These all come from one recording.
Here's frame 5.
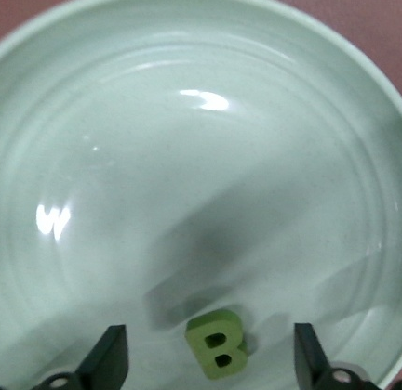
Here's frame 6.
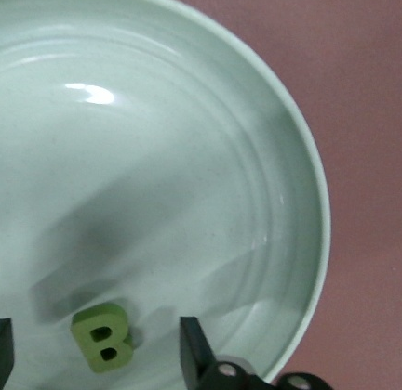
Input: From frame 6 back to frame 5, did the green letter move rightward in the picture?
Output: yes
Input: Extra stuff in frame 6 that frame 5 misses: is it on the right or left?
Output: right
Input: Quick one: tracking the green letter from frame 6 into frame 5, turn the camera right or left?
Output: right
